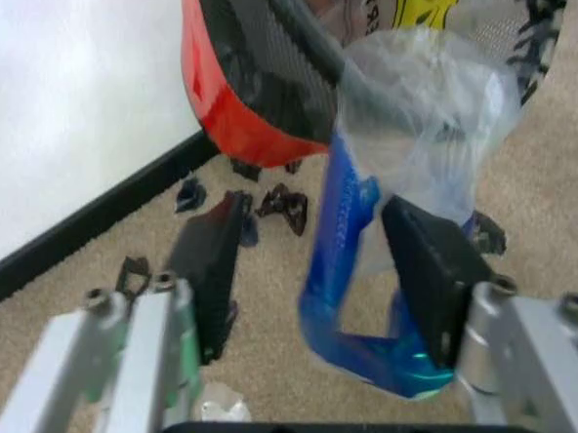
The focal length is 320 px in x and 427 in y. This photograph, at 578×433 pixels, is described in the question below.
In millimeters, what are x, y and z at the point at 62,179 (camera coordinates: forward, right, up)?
(448, -321, 39)

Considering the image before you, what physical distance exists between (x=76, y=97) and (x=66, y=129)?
1.49 inches

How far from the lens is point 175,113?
496mm

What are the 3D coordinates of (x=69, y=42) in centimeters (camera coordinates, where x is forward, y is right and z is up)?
(37.2, -25.9, 15.5)

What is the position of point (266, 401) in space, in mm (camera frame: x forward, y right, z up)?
(385, -27, -168)

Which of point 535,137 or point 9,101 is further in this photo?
point 535,137

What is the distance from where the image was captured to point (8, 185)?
411mm

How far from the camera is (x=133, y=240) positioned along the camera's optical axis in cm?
51.1

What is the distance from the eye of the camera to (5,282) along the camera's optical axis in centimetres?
46.8

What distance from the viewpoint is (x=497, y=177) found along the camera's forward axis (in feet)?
1.64

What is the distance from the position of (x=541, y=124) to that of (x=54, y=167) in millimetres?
767

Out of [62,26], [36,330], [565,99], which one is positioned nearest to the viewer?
[62,26]

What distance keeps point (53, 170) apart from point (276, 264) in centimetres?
32.6

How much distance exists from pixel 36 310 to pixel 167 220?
20.9 centimetres

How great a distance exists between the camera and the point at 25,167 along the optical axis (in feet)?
1.35

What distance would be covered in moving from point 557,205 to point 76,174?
0.70 meters

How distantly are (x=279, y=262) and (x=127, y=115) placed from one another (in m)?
0.27

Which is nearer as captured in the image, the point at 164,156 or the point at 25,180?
the point at 25,180

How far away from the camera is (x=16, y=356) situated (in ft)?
1.43

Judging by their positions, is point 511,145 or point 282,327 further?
point 511,145

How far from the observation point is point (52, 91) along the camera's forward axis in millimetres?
386

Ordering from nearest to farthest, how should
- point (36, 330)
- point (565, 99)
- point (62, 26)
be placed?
point (62, 26) < point (36, 330) < point (565, 99)

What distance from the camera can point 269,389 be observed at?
391 mm
